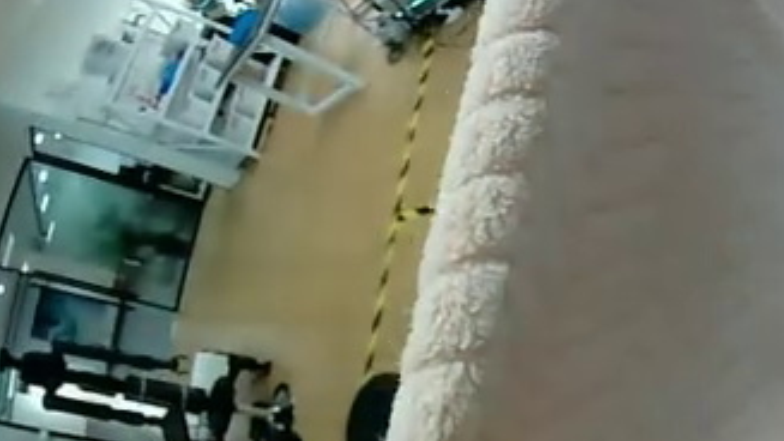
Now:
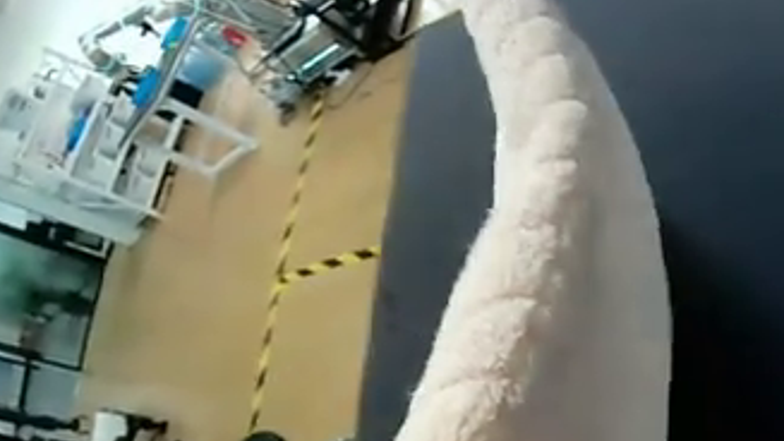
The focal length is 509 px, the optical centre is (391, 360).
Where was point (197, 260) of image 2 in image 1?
[304, 198]
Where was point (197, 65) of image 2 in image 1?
[294, 8]
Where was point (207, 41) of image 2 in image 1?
out of view
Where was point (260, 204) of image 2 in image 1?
[372, 141]
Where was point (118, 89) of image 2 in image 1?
[211, 33]
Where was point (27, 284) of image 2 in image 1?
[121, 227]
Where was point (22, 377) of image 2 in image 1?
[116, 318]
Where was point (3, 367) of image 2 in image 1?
[96, 309]
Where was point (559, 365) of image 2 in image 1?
moved
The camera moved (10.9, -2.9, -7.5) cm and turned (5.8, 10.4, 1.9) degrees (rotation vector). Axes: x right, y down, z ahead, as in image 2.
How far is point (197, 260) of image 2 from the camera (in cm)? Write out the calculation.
Same point in image 1: (304, 198)
Lens distortion: too large to triangulate
Depth ≈ 269.4 cm
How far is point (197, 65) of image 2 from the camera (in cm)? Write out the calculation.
Same point in image 1: (294, 8)
Lens distortion: too large to triangulate
Depth ≈ 324.2 cm
